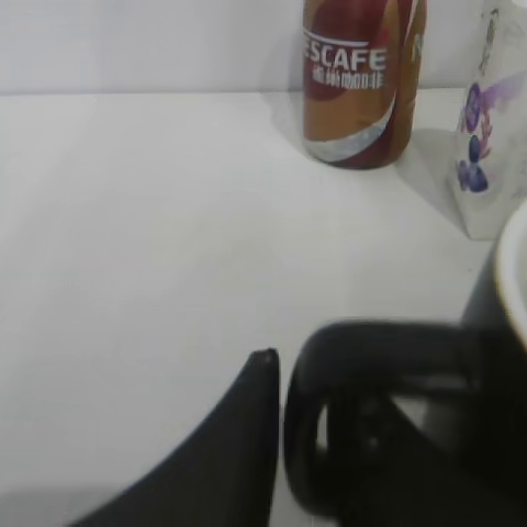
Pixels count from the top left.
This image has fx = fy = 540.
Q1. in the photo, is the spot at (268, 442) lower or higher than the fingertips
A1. Lower

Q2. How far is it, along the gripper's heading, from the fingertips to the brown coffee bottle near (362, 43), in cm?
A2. 15 centimeters

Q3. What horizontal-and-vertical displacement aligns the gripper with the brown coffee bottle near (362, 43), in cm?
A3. Right 3 centimeters; up 7 centimeters

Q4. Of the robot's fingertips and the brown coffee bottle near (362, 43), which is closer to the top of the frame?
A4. The brown coffee bottle near (362, 43)

